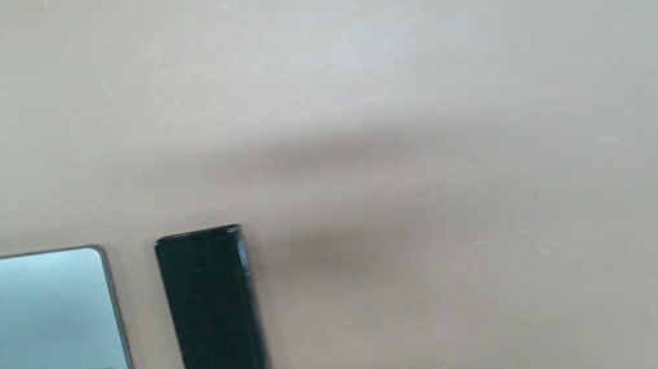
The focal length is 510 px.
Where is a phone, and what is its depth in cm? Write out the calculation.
Pixel: (212, 314)
Edge pixels: (175, 329), (258, 311)
Size in pixels = sqrt((258 - 175)^2 + (329 - 311)^2) = 85 px
Physical size ≈ 7.2 cm
Depth = focal length * physical size / size in pixels = 510 * 7.2 / 85 = 43.2 cm
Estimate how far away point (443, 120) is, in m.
0.386
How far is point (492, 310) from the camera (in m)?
0.415
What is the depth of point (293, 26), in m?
0.376
